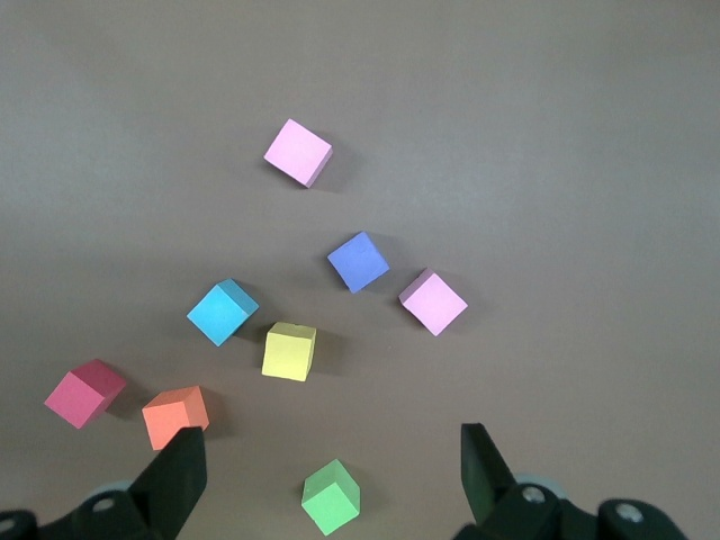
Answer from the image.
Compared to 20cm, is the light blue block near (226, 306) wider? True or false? False.
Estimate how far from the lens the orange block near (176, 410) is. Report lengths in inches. 23.0in.
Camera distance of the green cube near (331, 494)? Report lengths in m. 0.605m.
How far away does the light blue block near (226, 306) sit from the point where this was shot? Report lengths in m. 0.564m.
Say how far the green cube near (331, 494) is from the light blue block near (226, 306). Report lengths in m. 0.300m.
